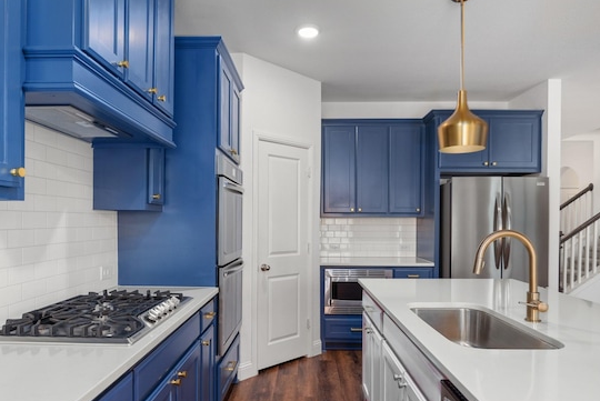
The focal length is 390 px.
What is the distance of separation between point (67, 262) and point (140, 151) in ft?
2.31

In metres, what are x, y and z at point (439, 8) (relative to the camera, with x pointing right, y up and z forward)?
(0.93, 1.29, 2.66)

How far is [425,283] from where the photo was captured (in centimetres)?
254

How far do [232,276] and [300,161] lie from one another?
147 cm

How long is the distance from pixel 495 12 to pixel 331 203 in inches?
90.9

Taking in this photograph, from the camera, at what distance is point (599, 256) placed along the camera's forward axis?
19.3 ft

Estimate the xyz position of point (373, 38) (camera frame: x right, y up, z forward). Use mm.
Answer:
(580, 1274, 3102)

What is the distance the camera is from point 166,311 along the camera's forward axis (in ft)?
5.57

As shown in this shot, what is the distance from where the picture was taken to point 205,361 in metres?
2.13

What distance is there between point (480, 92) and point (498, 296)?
299 centimetres

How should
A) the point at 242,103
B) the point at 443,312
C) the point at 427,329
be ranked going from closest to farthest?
1. the point at 427,329
2. the point at 443,312
3. the point at 242,103

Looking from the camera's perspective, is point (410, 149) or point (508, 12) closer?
point (508, 12)

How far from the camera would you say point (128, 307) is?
1.73 meters

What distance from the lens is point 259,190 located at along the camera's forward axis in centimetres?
335

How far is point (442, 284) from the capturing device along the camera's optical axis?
251 centimetres

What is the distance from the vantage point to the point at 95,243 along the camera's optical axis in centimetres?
215

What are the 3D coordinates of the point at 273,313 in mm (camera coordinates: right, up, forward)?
(-233, -1010, 3430)

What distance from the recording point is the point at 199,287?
2.36 meters

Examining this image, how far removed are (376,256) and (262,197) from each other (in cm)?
187

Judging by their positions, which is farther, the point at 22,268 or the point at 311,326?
the point at 311,326

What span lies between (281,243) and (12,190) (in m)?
2.50

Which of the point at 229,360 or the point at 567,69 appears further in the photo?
the point at 567,69

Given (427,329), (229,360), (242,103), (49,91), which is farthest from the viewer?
(242,103)
